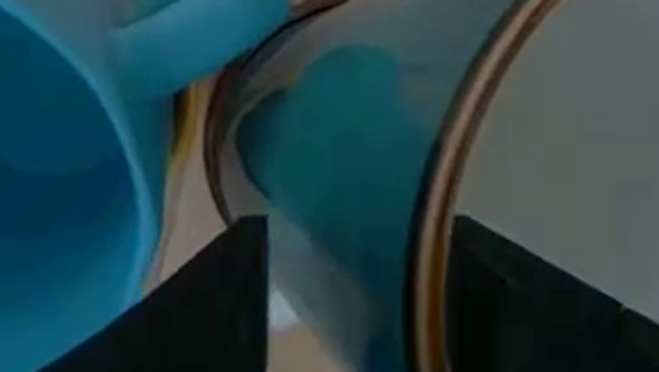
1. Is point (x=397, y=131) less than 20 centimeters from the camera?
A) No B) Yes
B) Yes
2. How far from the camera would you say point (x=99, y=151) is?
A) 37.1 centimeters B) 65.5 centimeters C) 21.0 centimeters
C) 21.0 centimeters
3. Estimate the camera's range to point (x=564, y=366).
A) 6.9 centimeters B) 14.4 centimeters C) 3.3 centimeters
A) 6.9 centimeters
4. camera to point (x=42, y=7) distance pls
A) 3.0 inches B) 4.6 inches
B) 4.6 inches
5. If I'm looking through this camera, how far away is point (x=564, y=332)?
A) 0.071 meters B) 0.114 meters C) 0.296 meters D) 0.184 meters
A) 0.071 meters
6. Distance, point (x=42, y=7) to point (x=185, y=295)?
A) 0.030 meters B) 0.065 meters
B) 0.065 meters
